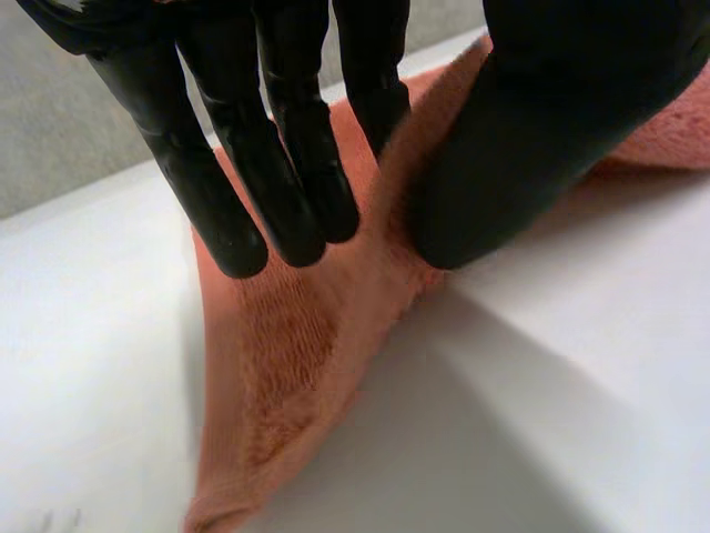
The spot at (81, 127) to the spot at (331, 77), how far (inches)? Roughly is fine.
14 in
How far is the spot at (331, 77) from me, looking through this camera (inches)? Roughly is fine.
26 in
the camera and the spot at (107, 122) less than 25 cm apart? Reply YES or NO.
NO
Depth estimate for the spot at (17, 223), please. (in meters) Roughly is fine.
0.51 m
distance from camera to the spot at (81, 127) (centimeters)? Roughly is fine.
56 cm
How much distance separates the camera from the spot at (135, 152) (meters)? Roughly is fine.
0.60 m
